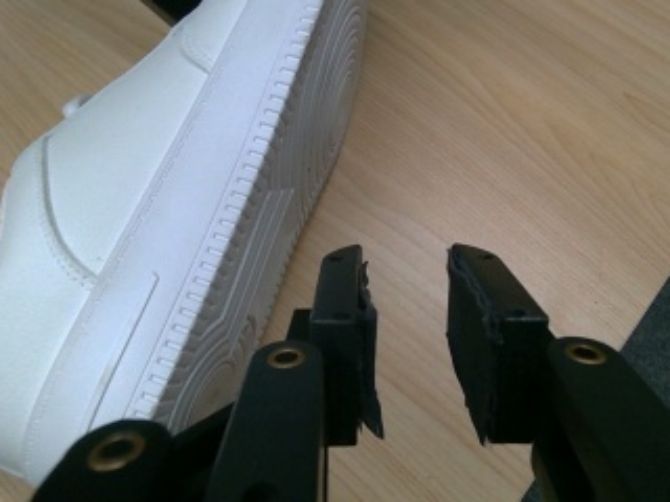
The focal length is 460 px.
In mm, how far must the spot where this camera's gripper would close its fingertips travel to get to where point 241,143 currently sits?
78

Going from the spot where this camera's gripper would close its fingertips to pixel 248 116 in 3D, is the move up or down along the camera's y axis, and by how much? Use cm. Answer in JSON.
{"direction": "up", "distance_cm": 5.2}

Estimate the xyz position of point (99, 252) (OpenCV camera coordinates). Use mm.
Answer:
(-75, 0, 150)

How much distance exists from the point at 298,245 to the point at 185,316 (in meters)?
0.106

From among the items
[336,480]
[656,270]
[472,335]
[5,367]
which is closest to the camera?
[472,335]

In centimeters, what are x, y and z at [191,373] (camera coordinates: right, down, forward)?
(-4.6, 3.9, 15.0)

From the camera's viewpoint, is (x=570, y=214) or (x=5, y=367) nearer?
(x=5, y=367)

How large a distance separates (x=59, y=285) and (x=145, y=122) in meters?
0.061

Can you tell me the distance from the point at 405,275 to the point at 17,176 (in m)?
0.168

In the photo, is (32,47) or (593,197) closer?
(593,197)

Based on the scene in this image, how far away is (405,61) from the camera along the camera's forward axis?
286mm

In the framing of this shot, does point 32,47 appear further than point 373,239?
Yes

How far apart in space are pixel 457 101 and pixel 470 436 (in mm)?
191

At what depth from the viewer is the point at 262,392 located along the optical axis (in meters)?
0.064

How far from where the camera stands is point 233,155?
0.508 feet

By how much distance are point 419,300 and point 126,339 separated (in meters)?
0.139

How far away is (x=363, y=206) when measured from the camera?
0.822 ft

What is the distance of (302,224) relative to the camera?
0.750 feet

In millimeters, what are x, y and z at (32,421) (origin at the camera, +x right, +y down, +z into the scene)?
(-90, 51, 142)

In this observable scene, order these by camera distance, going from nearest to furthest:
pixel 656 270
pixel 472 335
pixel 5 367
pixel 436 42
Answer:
pixel 472 335, pixel 5 367, pixel 656 270, pixel 436 42

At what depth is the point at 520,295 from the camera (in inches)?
3.08

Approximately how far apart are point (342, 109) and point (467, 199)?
0.278ft

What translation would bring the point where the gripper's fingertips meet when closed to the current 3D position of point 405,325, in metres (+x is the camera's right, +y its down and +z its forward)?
(0.018, 0.031, 0.115)

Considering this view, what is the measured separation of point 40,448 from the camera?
0.141m

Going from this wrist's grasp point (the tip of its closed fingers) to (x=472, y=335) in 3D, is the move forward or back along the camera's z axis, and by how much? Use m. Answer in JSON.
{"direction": "back", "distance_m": 0.028}

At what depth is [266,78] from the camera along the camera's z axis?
15.7 centimetres

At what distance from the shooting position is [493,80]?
0.279 meters
